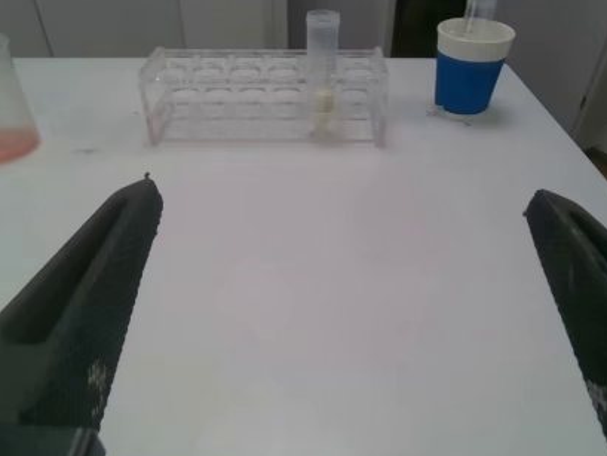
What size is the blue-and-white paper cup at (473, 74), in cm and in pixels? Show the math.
Real size ≈ 9.6 cm
Endpoints: (472, 113), (476, 19)
Size in pixels = √((476 − 472)² + (113 − 19)²) = 94 px
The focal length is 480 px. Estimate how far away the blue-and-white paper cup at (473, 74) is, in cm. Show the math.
Depth = focal length × real size ÷ size in pixels = 480 × 9.6 ÷ 94 = 49.0 cm
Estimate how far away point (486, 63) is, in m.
0.483
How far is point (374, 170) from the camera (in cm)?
45.0
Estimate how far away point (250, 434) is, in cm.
25.5
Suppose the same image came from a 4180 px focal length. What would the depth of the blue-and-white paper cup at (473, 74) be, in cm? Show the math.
Depth = focal length × real size ÷ size in pixels = 4180 × 9.6 ÷ 94 = 426.9 cm
